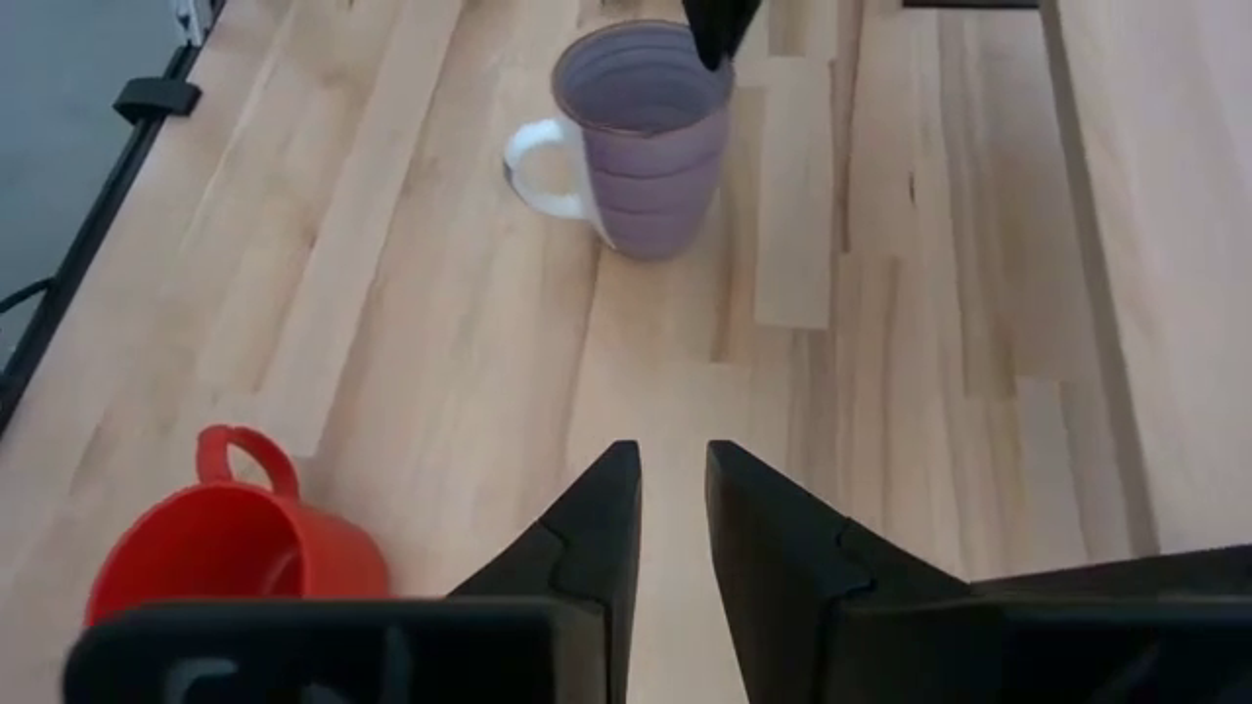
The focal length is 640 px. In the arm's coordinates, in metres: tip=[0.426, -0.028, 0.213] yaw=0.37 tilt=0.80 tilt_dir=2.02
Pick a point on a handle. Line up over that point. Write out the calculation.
Handle: pixel (220, 437)
Going straight down, the gripper lands at: (680, 585)
Error right in the picture ≈ -0.195 m
Error up in the picture ≈ 0.053 m
Picture right, in the arm's axes = (cos(yaw), sin(yaw)) = (cos(0.37), sin(0.37)) = (0.932, 0.362)
Picture up, in the arm's axes = (-sin(yaw), cos(yaw)) = (-0.362, 0.932)
Move = error right * picture right + error up * picture up = -0.195 * (0.932, 0.362) + 0.053 * (-0.362, 0.932) = (-0.201, -0.021) m
Target = tip + move = (0.426, -0.028) + (-0.201, -0.021) = (0.225, -0.049) m
Length of the move = sqrt((-0.201)^2 + (-0.021)^2) = 0.202 m
Lined up to begin with (within 0.02 m)? 0.202 >= 0.02, so no
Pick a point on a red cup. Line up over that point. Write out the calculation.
Red cup: pixel (227, 544)
Going straight down, the gripper lands at: (680, 585)
Error right in the picture ≈ -0.202 m
Error up in the picture ≈ 0.014 m
Picture right, in the arm's axes = (cos(yaw), sin(yaw)) = (cos(0.37), sin(0.37)) = (0.932, 0.362)
Picture up, in the arm's axes = (-sin(yaw), cos(yaw)) = (-0.362, 0.932)
Move = error right * picture right + error up * picture up = -0.202 * (0.932, 0.362) + 0.014 * (-0.362, 0.932) = (-0.193, -0.060) m
Target = tip + move = (0.426, -0.028) + (-0.193, -0.060) = (0.233, -0.088) m
Length of the move = sqrt((-0.193)^2 + (-0.060)^2) = 0.202 m
Lined up to begin with (within 0.02 m)? 0.202 >= 0.02, so no
